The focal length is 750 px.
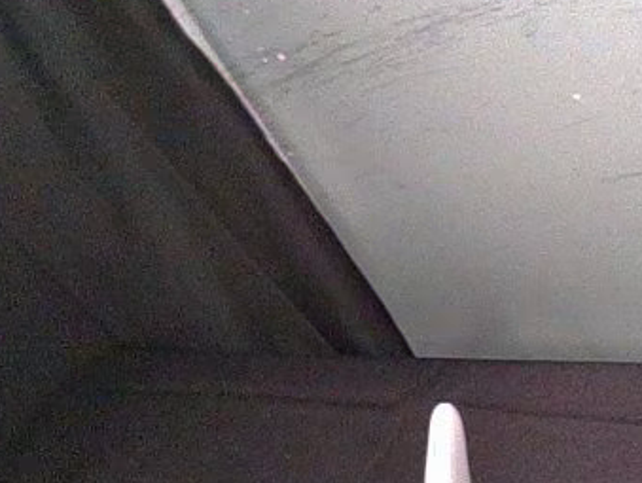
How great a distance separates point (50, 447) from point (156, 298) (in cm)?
23.5

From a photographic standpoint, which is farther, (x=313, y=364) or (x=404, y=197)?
(x=404, y=197)

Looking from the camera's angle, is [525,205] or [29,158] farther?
[29,158]

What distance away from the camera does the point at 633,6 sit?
0.577 metres

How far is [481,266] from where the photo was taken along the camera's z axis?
34.56 inches

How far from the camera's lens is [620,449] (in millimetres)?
358

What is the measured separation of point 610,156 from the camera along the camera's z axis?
2.219 ft

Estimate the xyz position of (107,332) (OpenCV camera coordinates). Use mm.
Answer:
(-265, 115, 960)

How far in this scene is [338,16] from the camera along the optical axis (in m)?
0.769

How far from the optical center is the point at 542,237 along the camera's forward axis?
0.791 metres

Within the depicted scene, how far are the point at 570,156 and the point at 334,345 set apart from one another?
46.5 centimetres

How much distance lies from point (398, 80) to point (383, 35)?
0.050 metres

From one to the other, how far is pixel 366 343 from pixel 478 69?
18.12 inches

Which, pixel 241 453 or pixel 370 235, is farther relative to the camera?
pixel 370 235

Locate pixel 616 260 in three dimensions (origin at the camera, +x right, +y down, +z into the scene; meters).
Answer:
(0.307, 0.019, 0.748)

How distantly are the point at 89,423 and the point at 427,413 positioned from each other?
1.465ft

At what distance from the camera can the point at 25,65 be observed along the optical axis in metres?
0.867

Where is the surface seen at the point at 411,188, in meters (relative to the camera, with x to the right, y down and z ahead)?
(0.107, -0.061, 0.867)

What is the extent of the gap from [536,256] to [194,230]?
16.73 inches

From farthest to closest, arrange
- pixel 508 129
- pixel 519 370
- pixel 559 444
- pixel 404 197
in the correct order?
pixel 404 197
pixel 508 129
pixel 519 370
pixel 559 444

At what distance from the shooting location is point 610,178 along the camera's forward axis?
691 mm

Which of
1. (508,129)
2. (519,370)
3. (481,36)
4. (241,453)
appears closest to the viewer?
(519,370)

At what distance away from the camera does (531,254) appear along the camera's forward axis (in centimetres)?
81.7
